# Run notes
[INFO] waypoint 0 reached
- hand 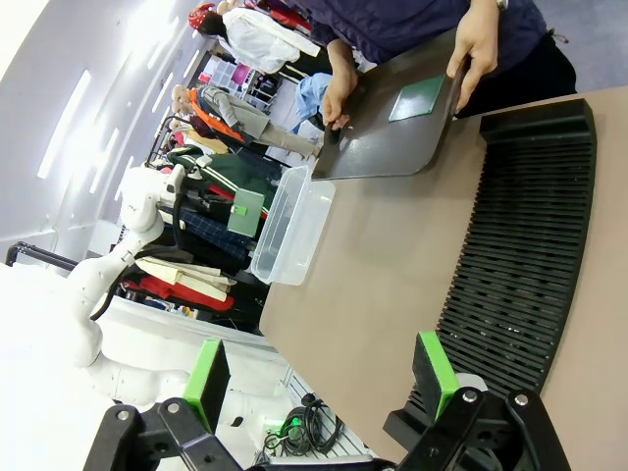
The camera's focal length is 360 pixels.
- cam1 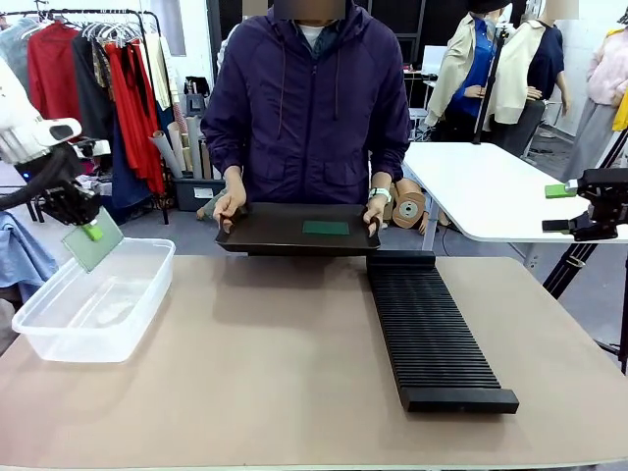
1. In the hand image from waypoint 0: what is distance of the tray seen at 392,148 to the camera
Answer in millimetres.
584 mm
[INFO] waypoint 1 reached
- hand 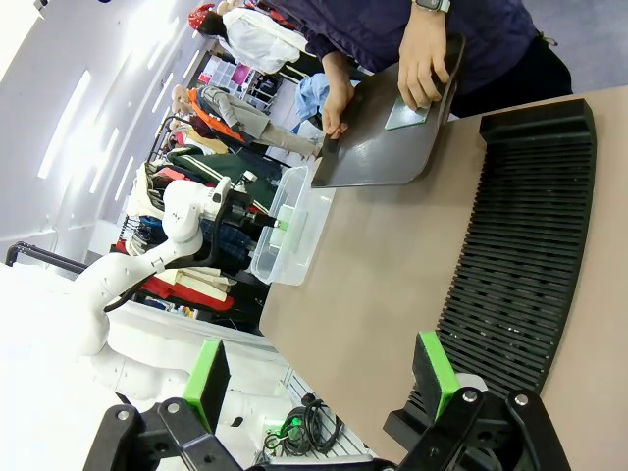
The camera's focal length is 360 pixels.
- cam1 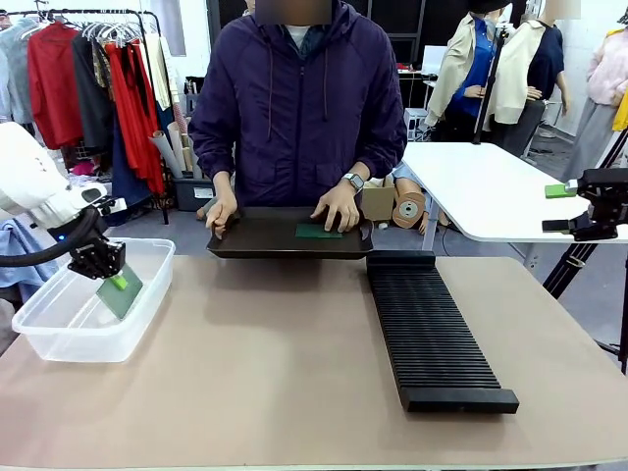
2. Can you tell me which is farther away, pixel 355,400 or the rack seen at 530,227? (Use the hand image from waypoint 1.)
pixel 355,400
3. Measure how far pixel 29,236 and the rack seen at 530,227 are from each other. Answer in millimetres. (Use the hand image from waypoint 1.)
3964 mm
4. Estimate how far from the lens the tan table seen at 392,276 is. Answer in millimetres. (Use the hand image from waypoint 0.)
629 mm
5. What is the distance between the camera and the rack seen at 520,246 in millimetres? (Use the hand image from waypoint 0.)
386 mm
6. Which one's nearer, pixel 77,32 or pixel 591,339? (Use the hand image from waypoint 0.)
pixel 591,339
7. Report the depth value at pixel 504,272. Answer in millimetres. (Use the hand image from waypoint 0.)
396 mm
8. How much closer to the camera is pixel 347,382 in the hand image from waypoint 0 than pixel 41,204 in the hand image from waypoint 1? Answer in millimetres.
2258 mm
